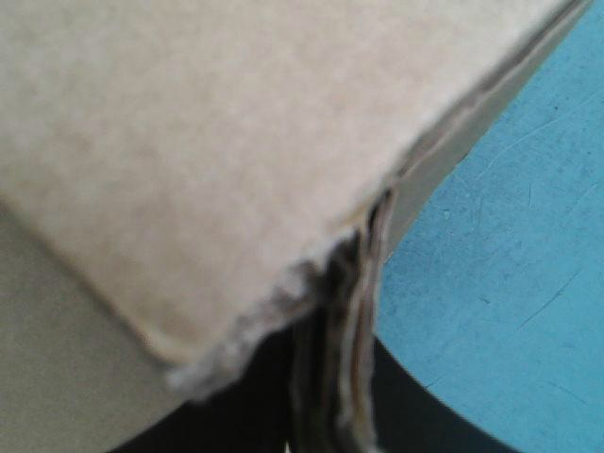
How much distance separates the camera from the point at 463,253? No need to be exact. 0.25 m
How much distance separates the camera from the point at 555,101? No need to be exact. 0.27 m
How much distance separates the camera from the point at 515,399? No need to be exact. 0.23 m
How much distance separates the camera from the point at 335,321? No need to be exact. 0.10 m
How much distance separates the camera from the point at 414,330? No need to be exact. 0.23 m
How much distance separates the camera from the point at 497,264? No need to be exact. 0.24 m
